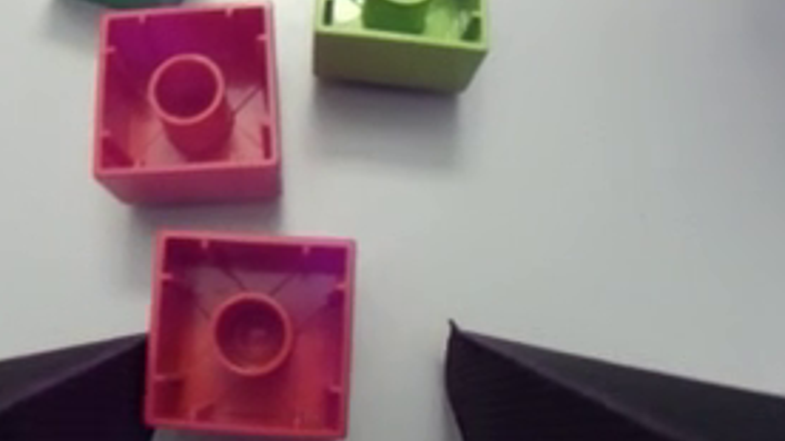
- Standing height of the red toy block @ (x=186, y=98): 2.3 cm.
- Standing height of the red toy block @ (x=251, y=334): 2.2 cm.
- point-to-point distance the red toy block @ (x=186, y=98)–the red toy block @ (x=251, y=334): 4.4 cm.
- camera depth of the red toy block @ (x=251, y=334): 10.6 cm.
